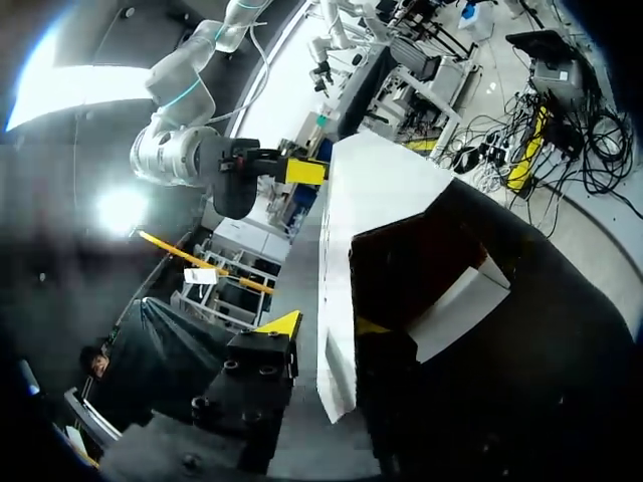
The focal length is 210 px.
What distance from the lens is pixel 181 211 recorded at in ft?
13.471

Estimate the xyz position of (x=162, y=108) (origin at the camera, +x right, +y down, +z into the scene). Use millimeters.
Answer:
(-289, -229, 246)

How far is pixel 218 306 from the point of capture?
2.860m

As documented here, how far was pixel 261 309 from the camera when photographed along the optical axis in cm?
320.9

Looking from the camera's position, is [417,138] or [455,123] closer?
[455,123]

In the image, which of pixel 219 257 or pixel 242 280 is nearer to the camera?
pixel 242 280

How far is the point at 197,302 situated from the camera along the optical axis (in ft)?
8.801

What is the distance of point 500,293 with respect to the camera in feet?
0.255

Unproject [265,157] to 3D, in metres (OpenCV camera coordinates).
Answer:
(-0.065, -0.090, 0.225)

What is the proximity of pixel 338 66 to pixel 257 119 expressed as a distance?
7.125 feet

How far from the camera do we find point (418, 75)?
1260 mm

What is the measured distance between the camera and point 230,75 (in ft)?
10.807

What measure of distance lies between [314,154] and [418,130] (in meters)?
3.082

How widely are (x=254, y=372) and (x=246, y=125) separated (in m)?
5.261

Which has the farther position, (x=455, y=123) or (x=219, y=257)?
(x=219, y=257)

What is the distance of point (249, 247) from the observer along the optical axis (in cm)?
414.9

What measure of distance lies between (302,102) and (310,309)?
4.814 metres

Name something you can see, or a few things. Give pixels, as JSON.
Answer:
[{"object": "dark panel", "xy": [416, 251]}]
